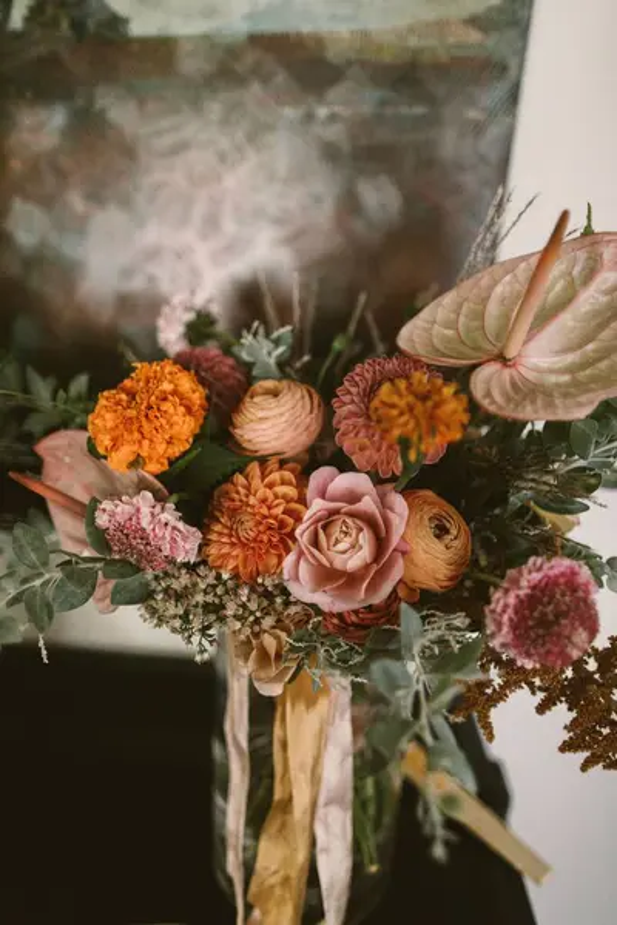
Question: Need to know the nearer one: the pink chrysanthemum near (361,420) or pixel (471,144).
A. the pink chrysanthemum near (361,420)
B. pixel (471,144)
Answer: A

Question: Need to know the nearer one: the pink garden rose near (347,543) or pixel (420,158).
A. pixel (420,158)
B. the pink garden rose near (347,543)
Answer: B

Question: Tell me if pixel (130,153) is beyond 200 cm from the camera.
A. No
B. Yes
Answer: A

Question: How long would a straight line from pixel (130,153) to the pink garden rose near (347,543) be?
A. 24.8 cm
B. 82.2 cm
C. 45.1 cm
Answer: C

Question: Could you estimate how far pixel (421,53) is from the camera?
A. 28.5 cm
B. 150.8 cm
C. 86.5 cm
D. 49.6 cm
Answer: C

